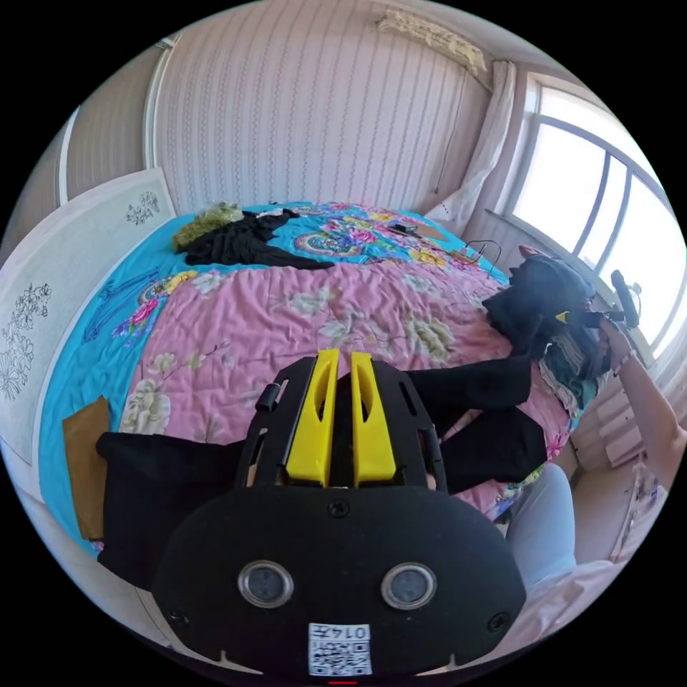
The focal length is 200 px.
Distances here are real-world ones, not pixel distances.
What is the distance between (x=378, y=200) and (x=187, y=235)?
1730 millimetres

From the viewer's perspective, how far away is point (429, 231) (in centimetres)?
139.3

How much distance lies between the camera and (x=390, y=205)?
174.3 centimetres

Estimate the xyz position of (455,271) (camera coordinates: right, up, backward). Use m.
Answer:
(0.604, 0.429, -0.965)

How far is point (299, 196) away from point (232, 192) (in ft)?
2.009

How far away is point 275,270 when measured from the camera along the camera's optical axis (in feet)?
2.295

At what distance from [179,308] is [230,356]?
32.2 cm

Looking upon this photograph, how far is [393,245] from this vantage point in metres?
1.039

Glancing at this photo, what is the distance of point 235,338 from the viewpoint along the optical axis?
46.5cm

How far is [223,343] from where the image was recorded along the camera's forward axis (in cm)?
45.1

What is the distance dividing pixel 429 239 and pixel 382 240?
462 mm

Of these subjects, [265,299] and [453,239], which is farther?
[453,239]

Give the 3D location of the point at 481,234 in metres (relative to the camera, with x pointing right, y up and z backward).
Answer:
(1.468, 1.241, -1.661)

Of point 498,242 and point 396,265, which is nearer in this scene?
point 396,265

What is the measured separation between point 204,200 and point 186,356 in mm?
1781

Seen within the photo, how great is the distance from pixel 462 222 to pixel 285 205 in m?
1.842

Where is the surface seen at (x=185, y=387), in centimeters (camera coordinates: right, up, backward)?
(-36.9, -8.7, -37.1)

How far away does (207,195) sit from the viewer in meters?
1.190

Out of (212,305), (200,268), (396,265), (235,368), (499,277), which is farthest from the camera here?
(499,277)

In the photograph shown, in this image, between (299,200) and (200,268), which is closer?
(200,268)

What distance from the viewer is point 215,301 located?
0.538 meters

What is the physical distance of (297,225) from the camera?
107.8 centimetres

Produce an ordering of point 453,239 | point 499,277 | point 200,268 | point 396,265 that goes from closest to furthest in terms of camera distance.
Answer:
point 200,268, point 396,265, point 499,277, point 453,239
